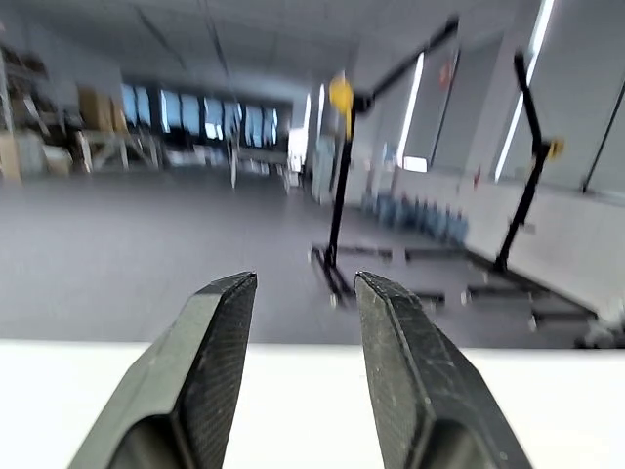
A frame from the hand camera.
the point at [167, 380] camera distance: 5.6 centimeters
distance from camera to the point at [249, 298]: 8.8 centimeters
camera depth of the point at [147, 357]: 6.0 centimeters
